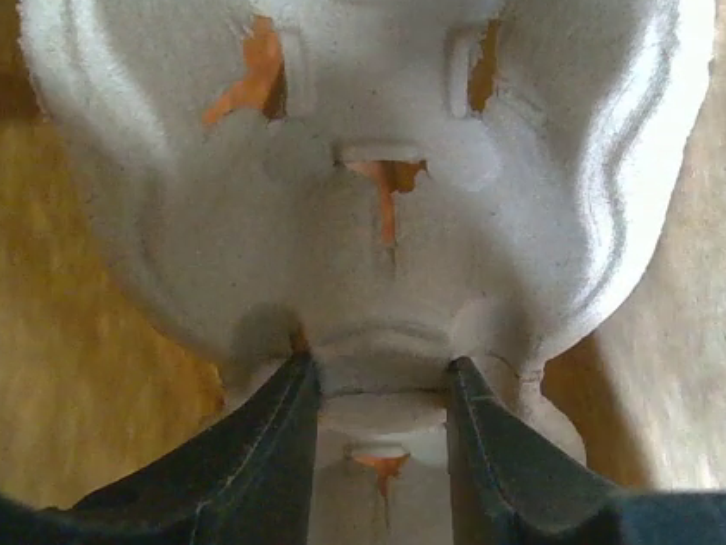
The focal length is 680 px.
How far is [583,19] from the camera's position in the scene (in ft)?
0.377

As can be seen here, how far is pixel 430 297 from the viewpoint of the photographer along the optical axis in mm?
143

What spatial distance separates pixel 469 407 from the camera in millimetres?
104

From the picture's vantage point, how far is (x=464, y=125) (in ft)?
0.462

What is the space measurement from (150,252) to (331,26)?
2.19 inches

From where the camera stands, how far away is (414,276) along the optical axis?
0.144 m

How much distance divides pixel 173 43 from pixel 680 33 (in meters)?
0.085

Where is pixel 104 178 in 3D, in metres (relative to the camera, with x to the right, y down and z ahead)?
(-0.045, -0.016, 0.122)

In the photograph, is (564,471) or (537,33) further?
(537,33)

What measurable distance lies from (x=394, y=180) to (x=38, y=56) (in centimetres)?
6.9

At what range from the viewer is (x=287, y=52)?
0.135 metres

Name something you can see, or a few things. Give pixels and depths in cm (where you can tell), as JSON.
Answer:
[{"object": "brown paper bag", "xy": [12, 378]}, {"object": "pale moulded-pulp cup carrier", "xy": [375, 119], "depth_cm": 14.1}]

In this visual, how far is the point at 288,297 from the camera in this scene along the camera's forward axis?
14.5cm

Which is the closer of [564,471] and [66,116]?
[564,471]

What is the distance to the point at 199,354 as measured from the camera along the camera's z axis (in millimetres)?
144

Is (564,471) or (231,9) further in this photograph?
(231,9)

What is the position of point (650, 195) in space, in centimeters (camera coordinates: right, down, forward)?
(5.4, -1.4, 12.2)

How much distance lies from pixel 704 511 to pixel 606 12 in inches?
3.94
